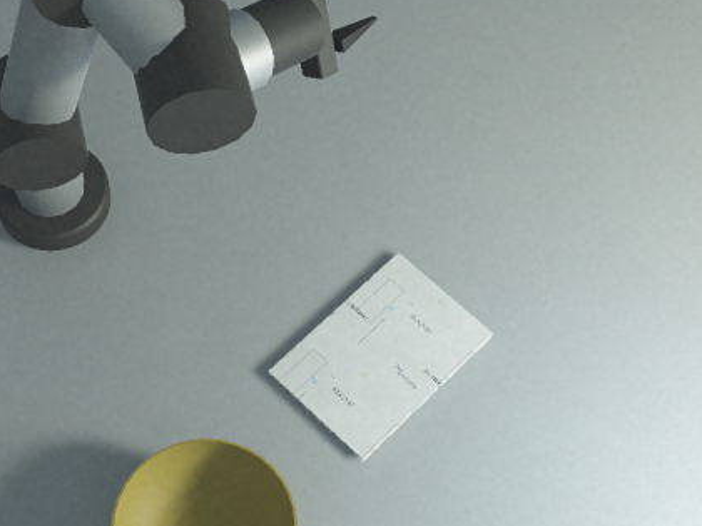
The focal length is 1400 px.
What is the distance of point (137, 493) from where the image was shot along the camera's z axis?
1.455 m

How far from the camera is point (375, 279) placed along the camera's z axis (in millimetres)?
1616

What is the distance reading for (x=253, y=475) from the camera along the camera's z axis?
1475 millimetres

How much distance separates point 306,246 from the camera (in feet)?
5.386

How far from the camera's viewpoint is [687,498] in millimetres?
1524

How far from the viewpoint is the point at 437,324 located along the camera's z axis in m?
1.593

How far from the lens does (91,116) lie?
1709 millimetres

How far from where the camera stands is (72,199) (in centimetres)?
159.5

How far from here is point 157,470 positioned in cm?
146.5
